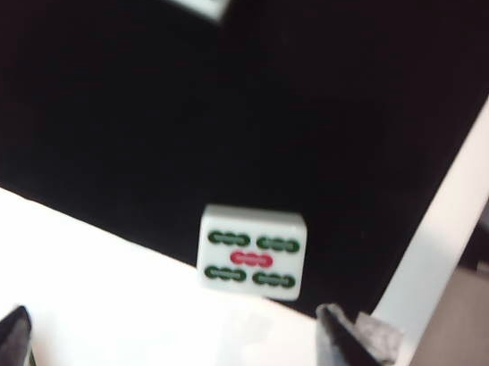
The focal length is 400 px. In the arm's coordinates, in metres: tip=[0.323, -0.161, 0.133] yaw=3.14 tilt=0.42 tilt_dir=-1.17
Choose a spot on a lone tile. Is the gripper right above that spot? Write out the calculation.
Lone tile: pixel (252, 253)
Going straight down, the gripper lands at: (219, 229)
Gap right in the picture ≈ 0.014 m
Gap up in the picture ≈ -0.009 m
Picture right, in the arm's axes = (cos(yaw), sin(yaw)) = (cos(3.14), sin(3.14)) = (-1.000, 0.002)
Picture up, in the arm's axes = (-sin(yaw), cos(yaw)) = (-0.002, -1.000)
Move = gap right × picture right + gap up × picture up = 0.014 × (-1.000, 0.002) + (-0.009) × (-0.002, -1.000) = (-0.014, 0.009) m
Target = tip + move = (0.323, -0.161) + (-0.014, 0.009) = (0.309, -0.152) m
Length of the move = √((-0.014)² + 0.009²) = 0.017 m
Lined up (within 0.02 m)? 0.017 < 0.02, so yes
